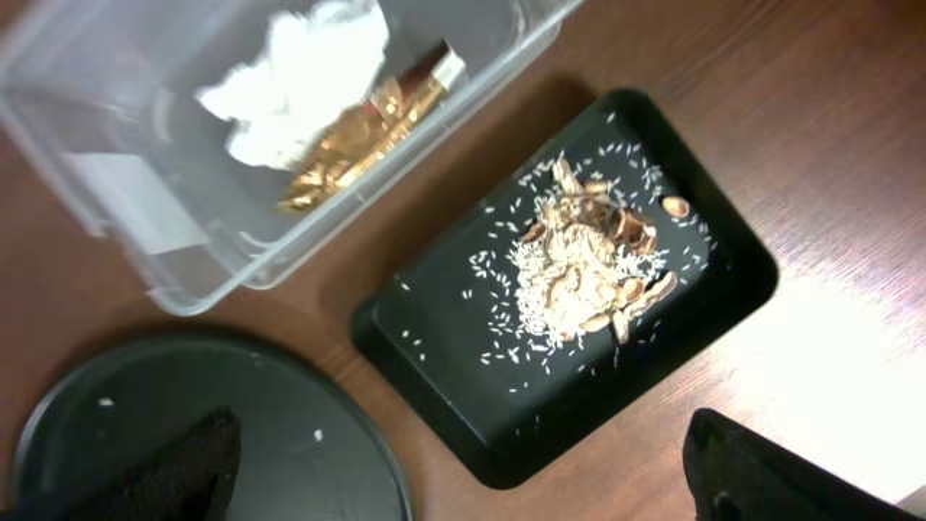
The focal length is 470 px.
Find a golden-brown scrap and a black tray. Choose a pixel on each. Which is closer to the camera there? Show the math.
Golden-brown scrap: at (340, 152), depth ≈ 33.8 cm
Black tray: at (433, 361), depth ≈ 39.2 cm
Compare the depths: 33.8 < 39.2
Answer: golden-brown scrap
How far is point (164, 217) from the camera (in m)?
0.328
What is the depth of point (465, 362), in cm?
39.0
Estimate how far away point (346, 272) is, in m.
0.386
